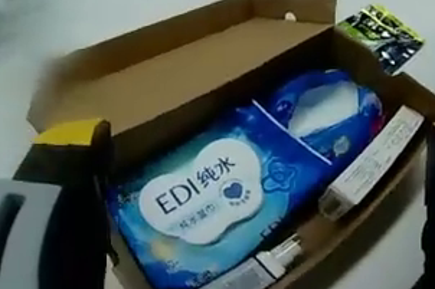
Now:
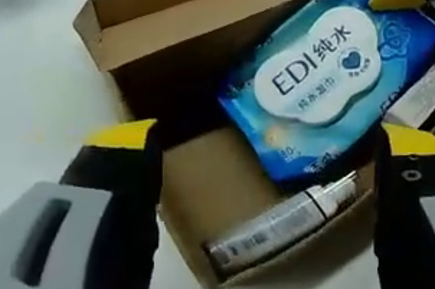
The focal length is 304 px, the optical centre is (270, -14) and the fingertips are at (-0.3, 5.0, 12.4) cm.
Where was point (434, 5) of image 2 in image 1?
[383, 71]
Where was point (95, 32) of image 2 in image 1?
[50, 105]
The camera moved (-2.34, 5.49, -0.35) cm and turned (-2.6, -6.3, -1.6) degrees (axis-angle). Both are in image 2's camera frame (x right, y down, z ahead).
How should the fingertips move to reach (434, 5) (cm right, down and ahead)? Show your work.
Match in image 1: (383, 71)
Lens distortion: too large to triangulate
Depth by eye ≈ 27.0 cm
Right of the camera ≈ 16.2 cm
Down from the camera ≈ 1.9 cm
From the fingertips = (right, down, depth) - fingertips = (16.2, 1.9, 27.0) - (-0.3, 5.0, 12.4) = (16.5, -3.1, 14.6) cm
Between the fingers? no
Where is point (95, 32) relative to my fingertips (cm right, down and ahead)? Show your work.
Match in image 1: (50, 105)
Lens distortion: too large to triangulate
Depth by eye ≈ 25.2 cm
Right of the camera ≈ -16.6 cm
Down from the camera ≈ 4.4 cm
From the fingertips = (right, down, depth) - fingertips = (-16.6, 4.4, 25.2) - (-0.3, 5.0, 12.4) = (-16.3, -0.6, 12.8) cm
Between the fingers? no
